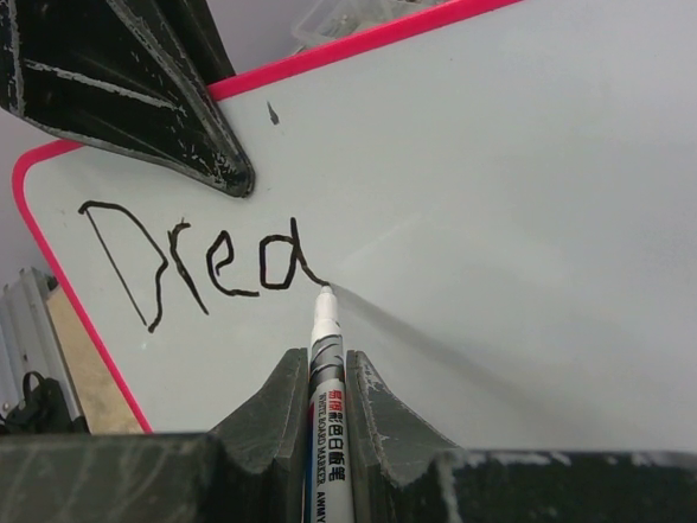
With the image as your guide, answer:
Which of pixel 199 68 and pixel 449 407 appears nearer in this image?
pixel 199 68

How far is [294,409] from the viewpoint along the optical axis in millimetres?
96

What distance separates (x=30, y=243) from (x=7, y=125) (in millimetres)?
156

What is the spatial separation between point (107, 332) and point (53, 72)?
0.13 meters

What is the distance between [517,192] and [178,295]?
149 mm

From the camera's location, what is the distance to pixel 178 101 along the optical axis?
168mm

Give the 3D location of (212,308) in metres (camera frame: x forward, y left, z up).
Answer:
(0.222, 0.059, -0.021)

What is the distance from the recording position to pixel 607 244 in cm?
15.6

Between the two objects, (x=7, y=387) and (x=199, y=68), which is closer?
(x=199, y=68)

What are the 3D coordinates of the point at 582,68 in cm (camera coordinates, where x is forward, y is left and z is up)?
(13.9, -6.2, 5.1)

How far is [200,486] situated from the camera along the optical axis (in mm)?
40

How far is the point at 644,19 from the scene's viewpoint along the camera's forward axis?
13.0cm

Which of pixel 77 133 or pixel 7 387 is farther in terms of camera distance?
pixel 7 387

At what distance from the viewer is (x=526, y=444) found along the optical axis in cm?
18.9

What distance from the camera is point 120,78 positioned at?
0.550ft

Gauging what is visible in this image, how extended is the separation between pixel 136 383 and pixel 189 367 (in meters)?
0.04

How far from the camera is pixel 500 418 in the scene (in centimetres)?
19.0

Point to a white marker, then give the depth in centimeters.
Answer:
(323, 376), 12.6 centimeters
